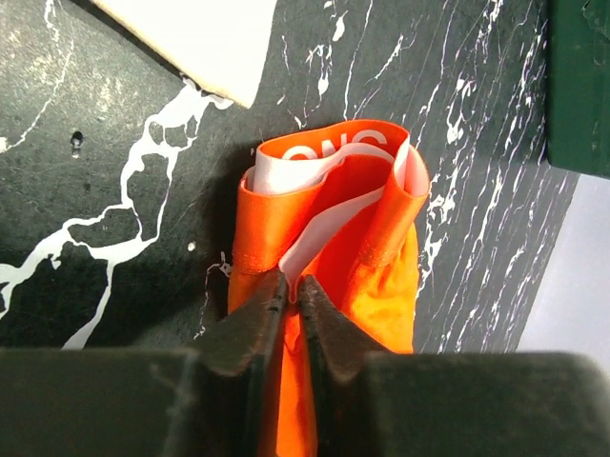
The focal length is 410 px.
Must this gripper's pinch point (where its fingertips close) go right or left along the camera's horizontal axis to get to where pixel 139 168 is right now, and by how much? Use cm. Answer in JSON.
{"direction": "left", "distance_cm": 4.2}

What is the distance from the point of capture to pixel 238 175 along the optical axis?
144mm

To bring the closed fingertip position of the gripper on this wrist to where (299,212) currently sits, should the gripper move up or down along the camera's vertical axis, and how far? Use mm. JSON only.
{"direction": "up", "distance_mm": 24}

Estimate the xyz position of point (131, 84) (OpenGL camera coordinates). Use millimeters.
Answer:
(-46, 38, -108)

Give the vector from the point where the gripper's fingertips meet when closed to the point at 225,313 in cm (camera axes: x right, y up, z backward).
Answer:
(-2.5, -1.4, -0.8)

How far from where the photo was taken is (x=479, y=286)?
1.358 feet

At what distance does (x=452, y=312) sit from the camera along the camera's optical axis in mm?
370

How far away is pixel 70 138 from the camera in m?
0.100

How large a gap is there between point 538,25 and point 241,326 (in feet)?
1.194

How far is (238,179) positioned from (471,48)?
0.621 feet

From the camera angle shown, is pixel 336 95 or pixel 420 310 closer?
pixel 336 95

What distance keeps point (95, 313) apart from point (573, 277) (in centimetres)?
77.5

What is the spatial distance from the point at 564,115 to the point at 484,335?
25.4cm

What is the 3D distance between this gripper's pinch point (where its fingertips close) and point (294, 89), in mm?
71

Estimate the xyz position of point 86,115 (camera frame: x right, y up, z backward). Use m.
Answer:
(-0.055, 0.028, -0.102)

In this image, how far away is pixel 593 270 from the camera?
680mm

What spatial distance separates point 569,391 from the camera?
3.2 centimetres

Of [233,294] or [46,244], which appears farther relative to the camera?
[233,294]

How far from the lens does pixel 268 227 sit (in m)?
0.135

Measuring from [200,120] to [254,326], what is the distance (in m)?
0.068

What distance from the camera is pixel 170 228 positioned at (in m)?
0.129

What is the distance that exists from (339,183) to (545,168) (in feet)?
1.427

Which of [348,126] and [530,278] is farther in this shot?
[530,278]

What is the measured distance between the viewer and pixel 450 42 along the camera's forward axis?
0.232m

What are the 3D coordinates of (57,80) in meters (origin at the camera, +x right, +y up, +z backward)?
(-0.058, 0.035, -0.095)

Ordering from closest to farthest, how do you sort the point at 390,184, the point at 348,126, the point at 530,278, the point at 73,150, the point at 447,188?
the point at 73,150 → the point at 390,184 → the point at 348,126 → the point at 447,188 → the point at 530,278

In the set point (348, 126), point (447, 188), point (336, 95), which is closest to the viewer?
point (348, 126)
